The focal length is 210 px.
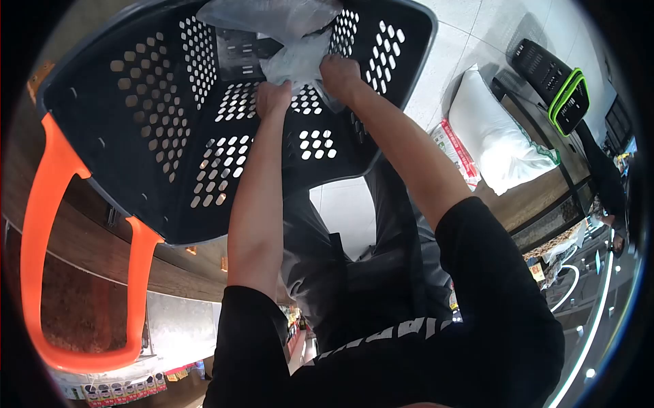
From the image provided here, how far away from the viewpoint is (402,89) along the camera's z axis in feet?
0.930

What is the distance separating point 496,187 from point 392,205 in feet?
2.919

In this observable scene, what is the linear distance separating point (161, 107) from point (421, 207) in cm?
43.9

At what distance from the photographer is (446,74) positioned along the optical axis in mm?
737

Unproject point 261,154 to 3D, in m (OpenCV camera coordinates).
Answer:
(-0.093, -0.075, 0.300)

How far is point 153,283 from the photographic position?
0.296 metres

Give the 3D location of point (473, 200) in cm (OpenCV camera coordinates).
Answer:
(16.3, -0.3, 18.6)

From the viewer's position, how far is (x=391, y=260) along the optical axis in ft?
1.387

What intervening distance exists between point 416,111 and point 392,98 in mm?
818

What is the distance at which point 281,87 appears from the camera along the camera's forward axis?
1.210 feet

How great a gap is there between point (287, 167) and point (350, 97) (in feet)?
0.704

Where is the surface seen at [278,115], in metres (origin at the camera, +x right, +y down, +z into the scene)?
(-0.079, -0.158, 0.343)

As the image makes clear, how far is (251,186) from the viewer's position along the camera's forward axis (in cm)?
27.8

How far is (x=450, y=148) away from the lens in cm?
102.8

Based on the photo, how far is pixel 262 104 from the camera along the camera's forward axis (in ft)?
1.182

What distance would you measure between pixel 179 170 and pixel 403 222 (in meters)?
0.485

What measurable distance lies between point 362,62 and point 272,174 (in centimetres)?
31.7

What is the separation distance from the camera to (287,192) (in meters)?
0.459
